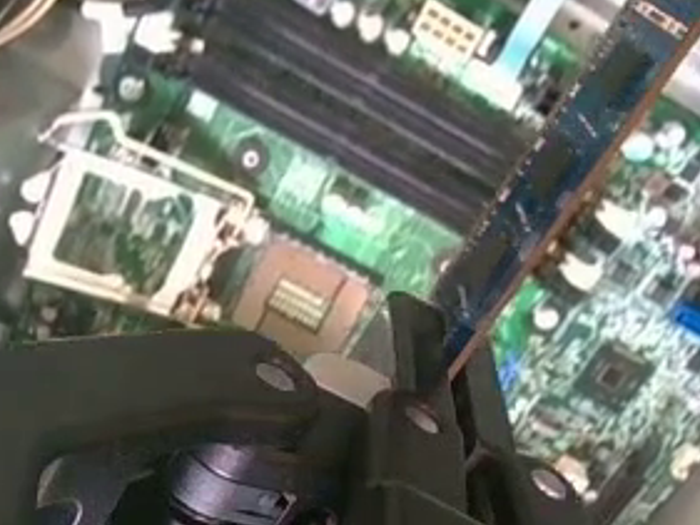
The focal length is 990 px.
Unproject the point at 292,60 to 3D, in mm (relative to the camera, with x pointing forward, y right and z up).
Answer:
(315, -17, 61)

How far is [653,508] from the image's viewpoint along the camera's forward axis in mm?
364

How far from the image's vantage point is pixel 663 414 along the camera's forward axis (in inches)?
13.79

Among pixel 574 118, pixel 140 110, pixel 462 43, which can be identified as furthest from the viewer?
pixel 140 110

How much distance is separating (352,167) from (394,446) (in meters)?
0.219

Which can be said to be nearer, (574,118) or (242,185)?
(574,118)

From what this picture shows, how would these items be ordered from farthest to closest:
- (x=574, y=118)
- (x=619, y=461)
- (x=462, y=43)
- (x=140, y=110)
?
(x=619, y=461)
(x=140, y=110)
(x=462, y=43)
(x=574, y=118)

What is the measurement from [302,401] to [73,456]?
0.119ft

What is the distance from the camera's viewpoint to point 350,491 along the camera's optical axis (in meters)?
0.108

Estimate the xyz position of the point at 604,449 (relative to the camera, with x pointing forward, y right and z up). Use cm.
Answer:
(35.5, 9.4, -6.9)

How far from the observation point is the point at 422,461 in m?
0.111

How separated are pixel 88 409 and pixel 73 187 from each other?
0.772 feet

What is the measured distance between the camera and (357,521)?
97 millimetres

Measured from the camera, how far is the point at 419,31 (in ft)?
0.996

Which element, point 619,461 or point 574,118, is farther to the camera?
point 619,461

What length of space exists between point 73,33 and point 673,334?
225 millimetres

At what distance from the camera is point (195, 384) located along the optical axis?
0.352 feet

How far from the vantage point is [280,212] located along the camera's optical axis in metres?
0.339

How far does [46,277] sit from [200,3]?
0.336ft

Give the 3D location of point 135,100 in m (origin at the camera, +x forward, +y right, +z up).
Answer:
(0.330, -0.069, 0.051)

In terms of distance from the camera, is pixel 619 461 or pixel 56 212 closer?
pixel 56 212

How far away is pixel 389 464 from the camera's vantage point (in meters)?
0.108

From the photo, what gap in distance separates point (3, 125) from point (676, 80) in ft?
0.676
